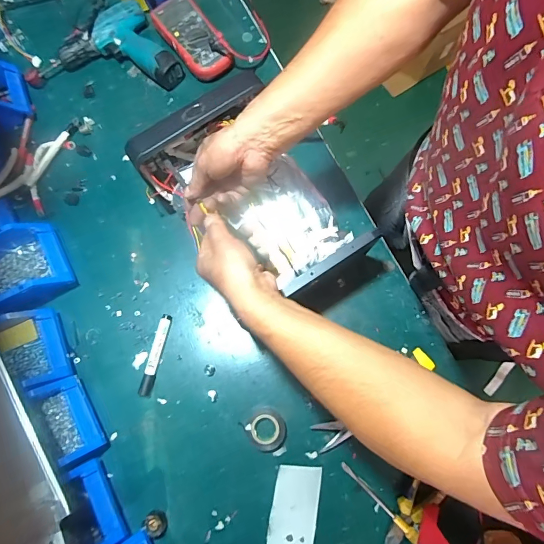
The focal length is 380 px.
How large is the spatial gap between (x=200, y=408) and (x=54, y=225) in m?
0.408

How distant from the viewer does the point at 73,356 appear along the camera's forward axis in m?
0.614

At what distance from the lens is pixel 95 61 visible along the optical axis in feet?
2.472

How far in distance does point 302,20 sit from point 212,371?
6.321 ft

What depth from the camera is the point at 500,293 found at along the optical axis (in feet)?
0.924

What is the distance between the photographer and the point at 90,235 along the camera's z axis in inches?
26.43

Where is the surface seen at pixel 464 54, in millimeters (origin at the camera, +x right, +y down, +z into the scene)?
(141, -160, 282)

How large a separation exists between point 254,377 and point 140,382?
180mm

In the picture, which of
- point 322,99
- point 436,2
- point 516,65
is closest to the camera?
point 516,65

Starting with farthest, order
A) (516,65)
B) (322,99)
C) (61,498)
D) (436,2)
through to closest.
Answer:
(61,498)
(322,99)
(436,2)
(516,65)

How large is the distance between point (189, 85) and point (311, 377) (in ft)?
2.052

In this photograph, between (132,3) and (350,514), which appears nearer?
(350,514)

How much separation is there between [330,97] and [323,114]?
2.1 centimetres

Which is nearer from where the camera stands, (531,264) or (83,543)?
(531,264)

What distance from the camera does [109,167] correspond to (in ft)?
2.310

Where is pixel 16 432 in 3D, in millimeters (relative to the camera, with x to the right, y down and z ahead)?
(-316, 198, 476)

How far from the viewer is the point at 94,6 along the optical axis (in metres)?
0.750

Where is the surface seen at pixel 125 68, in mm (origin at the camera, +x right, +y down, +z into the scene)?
(-289, -401, 757)

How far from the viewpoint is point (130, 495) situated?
0.573 m

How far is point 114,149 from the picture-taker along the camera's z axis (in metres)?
0.709

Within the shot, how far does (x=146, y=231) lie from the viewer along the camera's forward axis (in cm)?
67.8

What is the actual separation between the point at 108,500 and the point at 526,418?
56.0 centimetres

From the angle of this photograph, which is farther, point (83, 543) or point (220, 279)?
point (83, 543)
